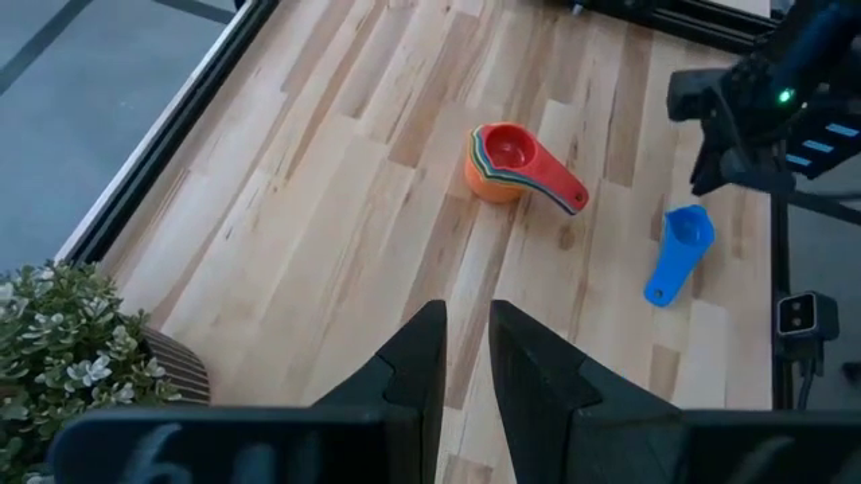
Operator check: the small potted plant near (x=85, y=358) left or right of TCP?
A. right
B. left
B
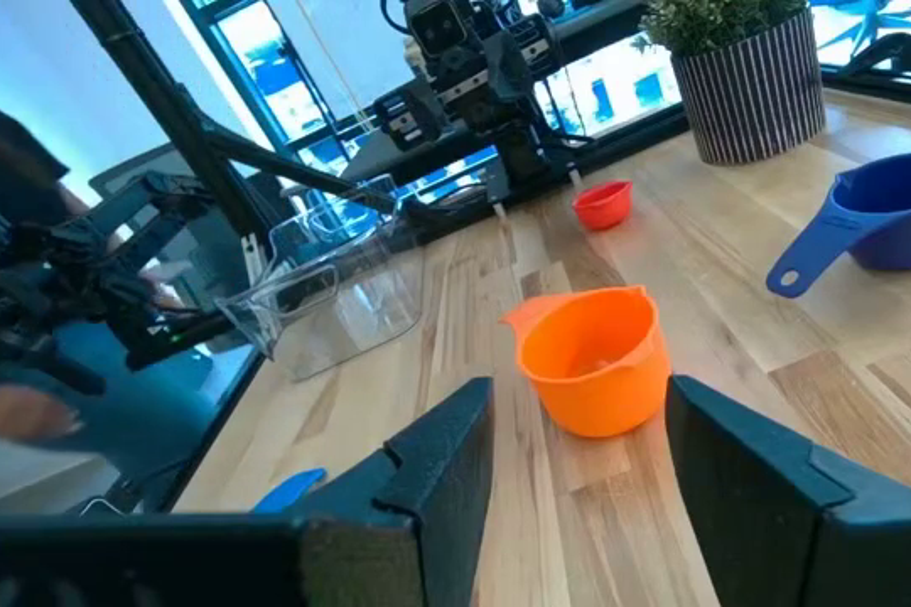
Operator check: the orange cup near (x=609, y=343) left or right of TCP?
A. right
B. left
A
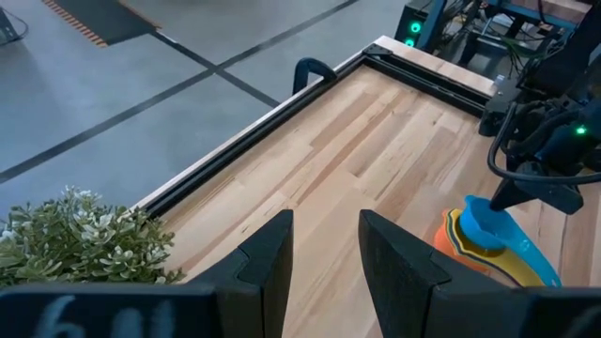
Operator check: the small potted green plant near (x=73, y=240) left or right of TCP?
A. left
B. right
A
